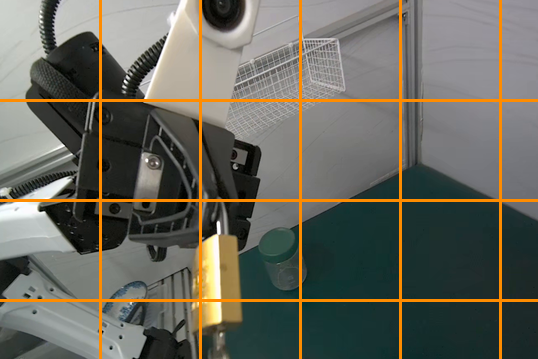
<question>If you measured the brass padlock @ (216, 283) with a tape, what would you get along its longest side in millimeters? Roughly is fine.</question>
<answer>25 mm</answer>
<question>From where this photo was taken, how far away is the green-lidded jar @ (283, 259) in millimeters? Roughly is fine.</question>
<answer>568 mm</answer>
